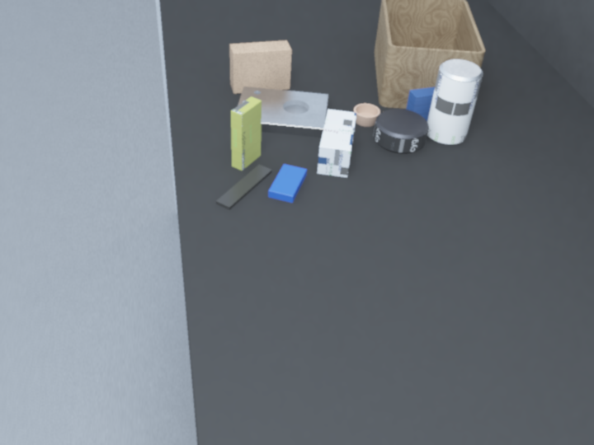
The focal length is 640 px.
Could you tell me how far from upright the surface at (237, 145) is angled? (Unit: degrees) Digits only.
0
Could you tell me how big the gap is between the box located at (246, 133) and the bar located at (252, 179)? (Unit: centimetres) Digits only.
1.5
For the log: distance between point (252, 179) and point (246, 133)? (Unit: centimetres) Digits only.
6.7
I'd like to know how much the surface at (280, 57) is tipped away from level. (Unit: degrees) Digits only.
90
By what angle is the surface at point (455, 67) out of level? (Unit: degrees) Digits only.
0
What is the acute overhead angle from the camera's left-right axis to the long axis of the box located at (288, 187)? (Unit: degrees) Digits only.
73
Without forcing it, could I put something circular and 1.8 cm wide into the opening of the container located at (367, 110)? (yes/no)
Yes.
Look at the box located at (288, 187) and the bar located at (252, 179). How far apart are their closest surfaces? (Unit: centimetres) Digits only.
1.5
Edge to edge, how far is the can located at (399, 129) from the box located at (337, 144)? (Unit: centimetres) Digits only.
3.3
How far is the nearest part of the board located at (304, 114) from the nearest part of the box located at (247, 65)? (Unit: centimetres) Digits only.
0.6
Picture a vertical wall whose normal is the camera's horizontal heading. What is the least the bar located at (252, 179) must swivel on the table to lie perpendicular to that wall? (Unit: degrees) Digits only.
29
